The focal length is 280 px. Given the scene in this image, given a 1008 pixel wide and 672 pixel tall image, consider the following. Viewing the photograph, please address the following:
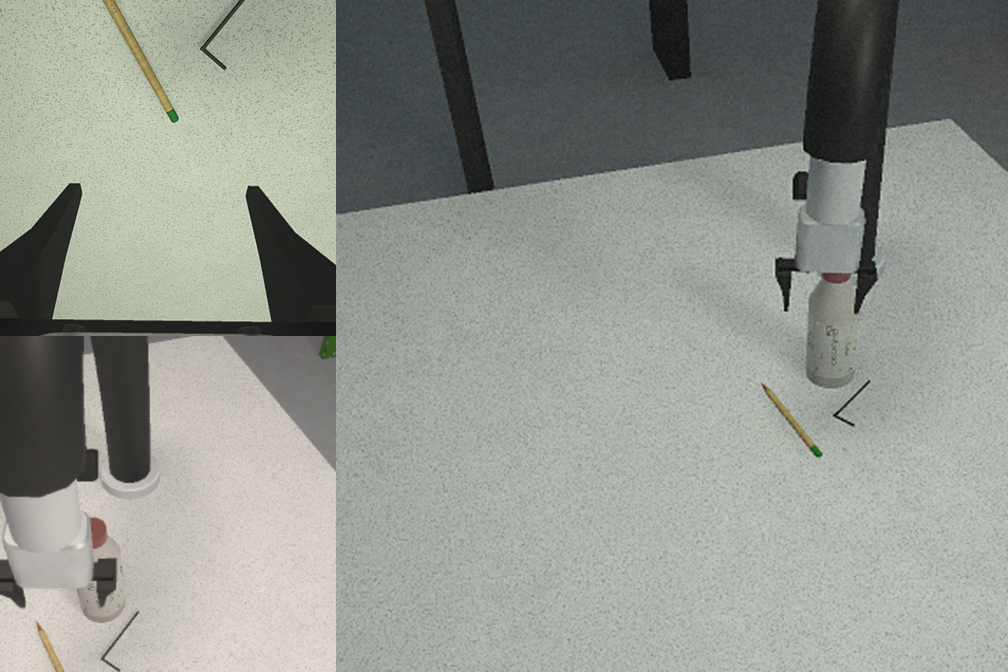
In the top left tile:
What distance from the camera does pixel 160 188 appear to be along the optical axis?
0.306 meters

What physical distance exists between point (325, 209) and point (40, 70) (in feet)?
1.050

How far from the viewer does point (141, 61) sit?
0.217 meters

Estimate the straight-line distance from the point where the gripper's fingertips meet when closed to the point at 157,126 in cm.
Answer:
16.1

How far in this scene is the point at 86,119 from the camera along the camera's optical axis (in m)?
0.258

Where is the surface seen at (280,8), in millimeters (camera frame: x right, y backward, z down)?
(79, -197, -112)

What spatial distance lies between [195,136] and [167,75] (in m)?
0.063

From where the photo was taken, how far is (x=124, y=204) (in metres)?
0.324

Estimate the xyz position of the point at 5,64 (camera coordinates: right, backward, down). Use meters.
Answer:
(-0.134, -0.230, -0.086)

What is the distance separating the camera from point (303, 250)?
0.241 feet

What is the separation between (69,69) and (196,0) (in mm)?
113

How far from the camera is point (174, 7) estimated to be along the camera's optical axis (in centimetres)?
20.0

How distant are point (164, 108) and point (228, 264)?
250mm

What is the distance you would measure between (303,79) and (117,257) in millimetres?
312

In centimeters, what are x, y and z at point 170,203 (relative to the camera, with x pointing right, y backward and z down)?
(0.3, -31.9, 4.0)

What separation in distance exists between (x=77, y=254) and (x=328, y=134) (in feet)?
1.114

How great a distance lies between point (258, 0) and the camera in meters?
0.195

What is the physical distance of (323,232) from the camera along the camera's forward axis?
337mm

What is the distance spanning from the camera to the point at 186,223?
33.9 cm
